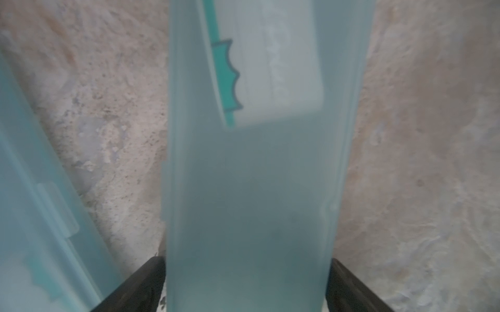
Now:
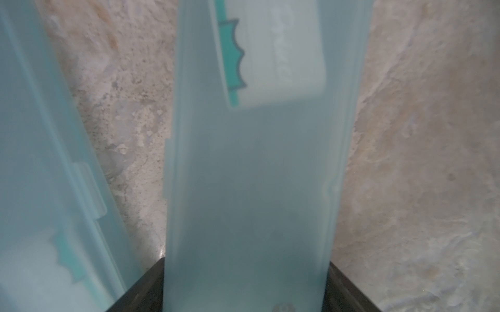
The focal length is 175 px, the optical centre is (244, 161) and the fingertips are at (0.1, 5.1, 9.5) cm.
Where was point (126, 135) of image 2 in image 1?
[92, 152]
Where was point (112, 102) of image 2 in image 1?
[75, 119]
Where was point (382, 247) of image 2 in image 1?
[354, 253]
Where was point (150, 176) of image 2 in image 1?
[119, 192]
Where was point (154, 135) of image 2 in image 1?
[120, 151]
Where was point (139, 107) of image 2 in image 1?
[103, 123]
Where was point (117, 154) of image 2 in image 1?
[83, 171]
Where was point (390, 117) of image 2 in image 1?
[358, 125]
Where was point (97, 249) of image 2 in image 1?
[72, 264]
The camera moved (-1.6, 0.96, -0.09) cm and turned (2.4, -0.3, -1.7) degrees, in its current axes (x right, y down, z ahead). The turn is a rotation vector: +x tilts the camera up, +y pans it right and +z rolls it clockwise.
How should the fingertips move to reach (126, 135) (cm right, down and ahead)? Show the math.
Same point in image 1: (92, 152)
Lens distortion: small
Without the rotation = (92, 152) rotated by (-2.4, 0.3, 1.7) degrees = (94, 155)
Shift in x = 94 − 126 = -32 px
Pixels from centre = 94 − 244 = -150 px
Depth = (focal length × move right − pixels from centre × move ahead) / shift = (175 × (-1.6) − (-150) × (-0.09)) / (-32) = (-280 − 13.5) / (-32) = -293.5 / (-32) = 9.2 cm
Right of the camera = (x − centre x) × depth / focal length = (126 − 244) × 9.2 / 175 = -6.2 cm
Down from the camera = (y − centre y) × depth / focal length = (135 − 161) × 9.2 / 175 = -1.4 cm
Offset = (right, down, depth) − fingertips = (-6.2, -1.4, 9.2) − (0.1, 5.1, 9.5) = (-6.3, -6.5, -0.3) cm
Between the fingers? no
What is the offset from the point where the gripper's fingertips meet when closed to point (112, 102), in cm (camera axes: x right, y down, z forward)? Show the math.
Same point in image 1: (75, 119)
Lens distortion: small
Without the rotation = (75, 119) rotated by (-2.4, 0.3, 1.7) degrees = (80, 122)
Shift in x = 80 − 112 = -32 px
Pixels from centre = 80 − 244 = -164 px
Depth = (focal length × move right − pixels from centre × move ahead) / shift = (175 × (-1.6) − (-164) × (-0.09)) / (-32) = (-280 − 14.76) / (-32) = -294.76 / (-32) = 9.2 cm
Right of the camera ≈ -6.9 cm
Down from the camera ≈ -2.9 cm
Offset = (right, down, depth) − fingertips = (-6.9, -2.9, 9.2) − (0.1, 5.1, 9.5) = (-7.0, -8.0, -0.3) cm
Between the fingers? no
